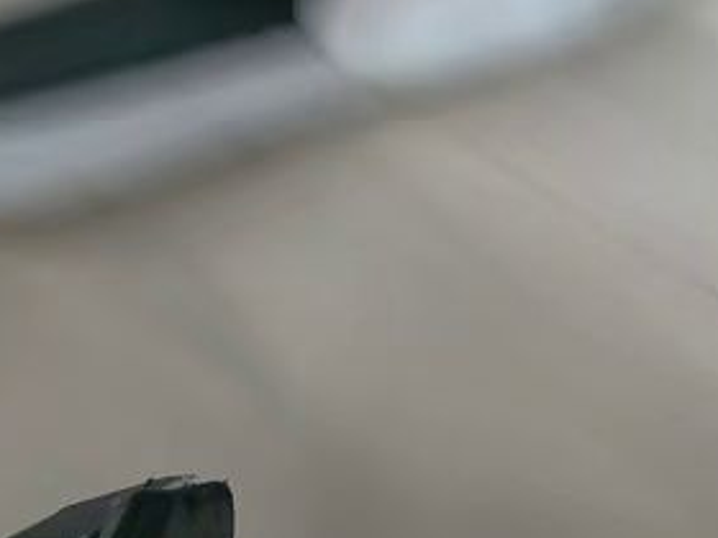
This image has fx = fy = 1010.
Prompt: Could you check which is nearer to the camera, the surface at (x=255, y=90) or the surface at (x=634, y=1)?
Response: Should be the surface at (x=255, y=90).

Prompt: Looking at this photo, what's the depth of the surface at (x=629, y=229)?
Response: Somewhere near 0.287 metres.

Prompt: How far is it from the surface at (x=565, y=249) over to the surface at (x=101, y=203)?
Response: Estimated: 0.130 metres.

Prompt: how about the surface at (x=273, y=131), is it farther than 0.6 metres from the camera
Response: no

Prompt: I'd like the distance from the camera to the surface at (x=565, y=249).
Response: It's 0.279 metres away.

